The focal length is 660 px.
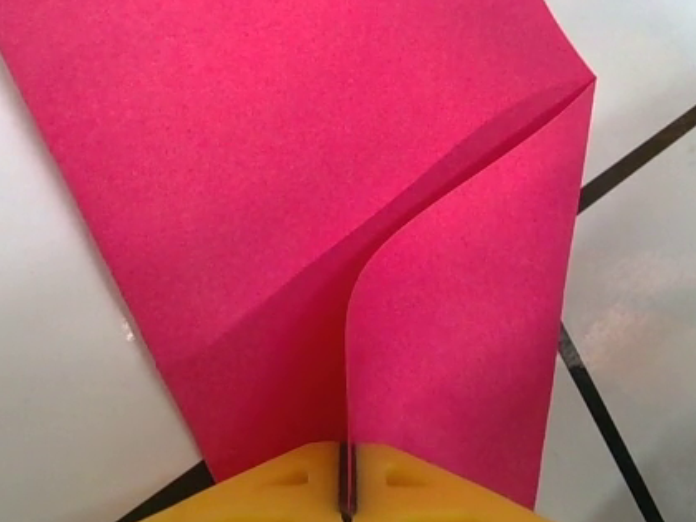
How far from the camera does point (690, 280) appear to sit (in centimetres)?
14.0

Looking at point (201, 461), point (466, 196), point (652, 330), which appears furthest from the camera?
point (652, 330)

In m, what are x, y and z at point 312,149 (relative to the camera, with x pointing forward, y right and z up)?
(0.101, -0.006, 0.017)

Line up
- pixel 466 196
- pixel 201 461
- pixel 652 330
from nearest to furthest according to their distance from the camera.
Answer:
pixel 201 461
pixel 466 196
pixel 652 330

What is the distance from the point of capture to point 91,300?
0.281ft

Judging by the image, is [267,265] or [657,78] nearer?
[267,265]

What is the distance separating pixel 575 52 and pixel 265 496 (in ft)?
0.346

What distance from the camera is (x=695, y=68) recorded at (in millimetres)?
151

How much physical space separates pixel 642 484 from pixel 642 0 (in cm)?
10.3

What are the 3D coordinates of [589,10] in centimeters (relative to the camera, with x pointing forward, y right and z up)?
(13.6, 5.1, 5.3)

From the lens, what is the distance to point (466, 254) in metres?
0.111

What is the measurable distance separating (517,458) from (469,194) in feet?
0.148

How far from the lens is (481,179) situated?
11.5 cm

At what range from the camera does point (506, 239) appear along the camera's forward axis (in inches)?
4.53

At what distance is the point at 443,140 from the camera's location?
0.113 meters

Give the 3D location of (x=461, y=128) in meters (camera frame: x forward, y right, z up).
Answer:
(0.115, 0.020, 0.023)

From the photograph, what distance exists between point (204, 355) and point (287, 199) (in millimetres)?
26

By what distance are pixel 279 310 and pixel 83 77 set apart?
42 millimetres

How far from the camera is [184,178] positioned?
91 mm

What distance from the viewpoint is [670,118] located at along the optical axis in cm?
14.4

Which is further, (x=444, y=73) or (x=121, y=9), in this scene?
(x=444, y=73)

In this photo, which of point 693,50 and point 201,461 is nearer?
point 201,461

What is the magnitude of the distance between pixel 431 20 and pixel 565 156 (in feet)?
0.122
